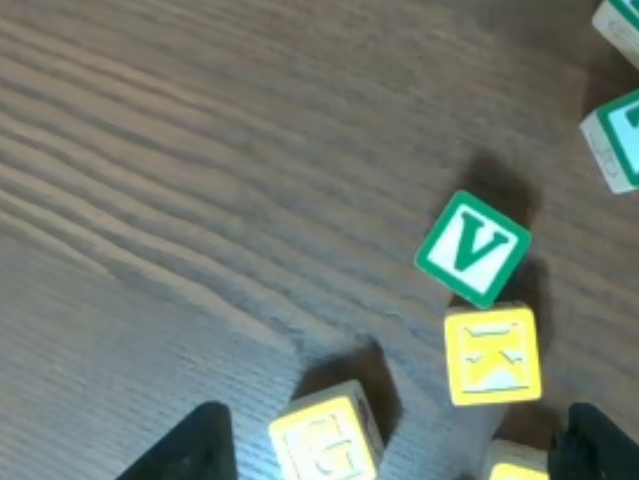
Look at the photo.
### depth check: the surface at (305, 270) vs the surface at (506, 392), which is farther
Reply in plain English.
The surface at (305, 270) is further.

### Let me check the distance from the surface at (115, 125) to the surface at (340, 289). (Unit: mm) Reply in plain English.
About 111 mm apart.

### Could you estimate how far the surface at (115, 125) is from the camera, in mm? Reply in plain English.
The surface at (115, 125) sits about 309 mm away.

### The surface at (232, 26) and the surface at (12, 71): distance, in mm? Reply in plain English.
approx 93 mm

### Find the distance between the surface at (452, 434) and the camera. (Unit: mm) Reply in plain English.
That's 287 mm.

